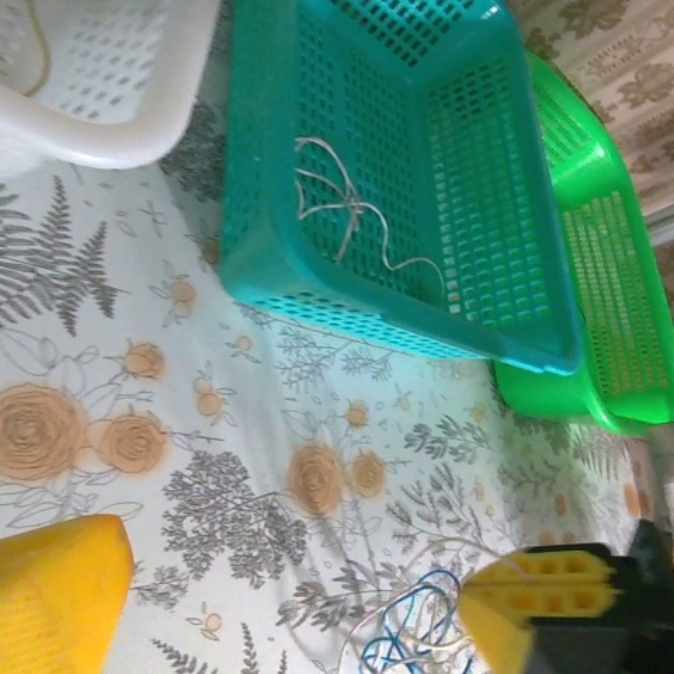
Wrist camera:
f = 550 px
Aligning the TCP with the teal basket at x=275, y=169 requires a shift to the left.
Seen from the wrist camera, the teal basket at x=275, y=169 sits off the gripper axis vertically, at 38mm up.
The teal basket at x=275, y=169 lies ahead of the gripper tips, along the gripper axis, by 154mm.
